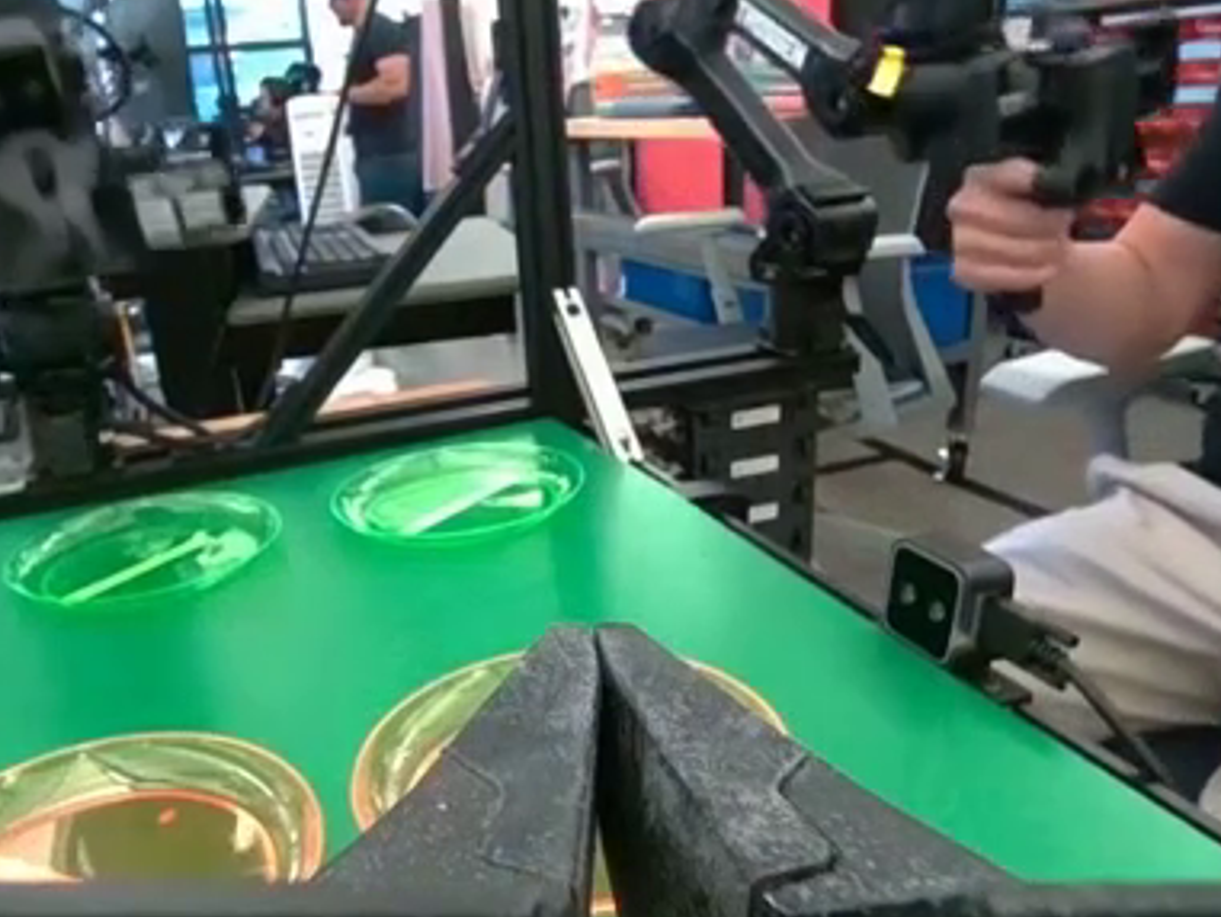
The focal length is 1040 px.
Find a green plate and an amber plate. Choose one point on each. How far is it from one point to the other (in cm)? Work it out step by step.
Green plate: at (469, 492), depth ≈ 66.6 cm
Amber plate: at (132, 809), depth ≈ 37.7 cm
Offset across the image ≈ 16.5 cm
Depth offset = 66.6 − 37.7 = 28.9 cm
Total distance = √(offset across the image² + depth offset²) = √(16.5² + 28.9²) = 33.3 cm
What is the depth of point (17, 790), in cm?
38.3
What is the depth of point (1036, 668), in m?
0.409
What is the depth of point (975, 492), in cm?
268.2
